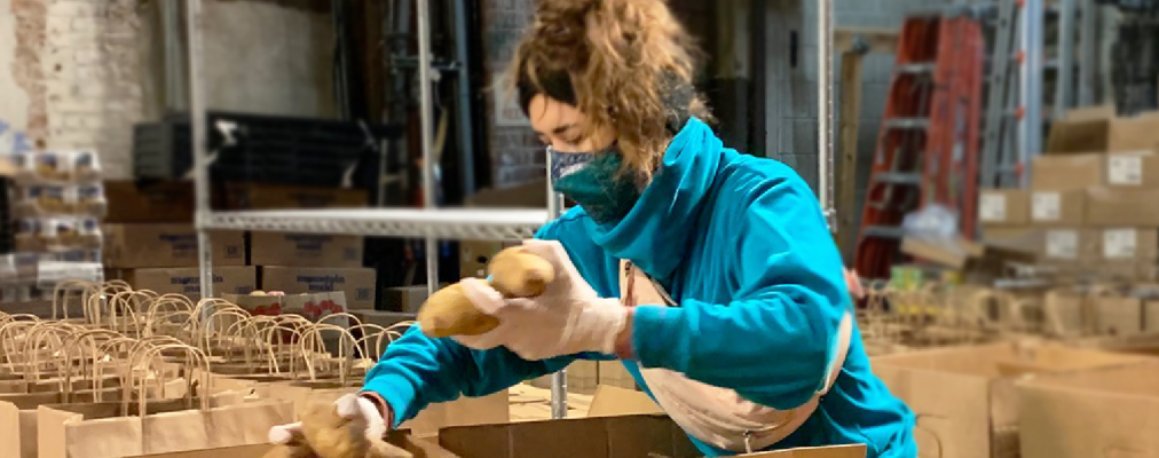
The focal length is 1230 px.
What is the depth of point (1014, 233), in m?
3.63
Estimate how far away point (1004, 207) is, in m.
3.69
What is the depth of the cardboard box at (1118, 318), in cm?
316.6
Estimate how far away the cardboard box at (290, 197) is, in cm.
244.3
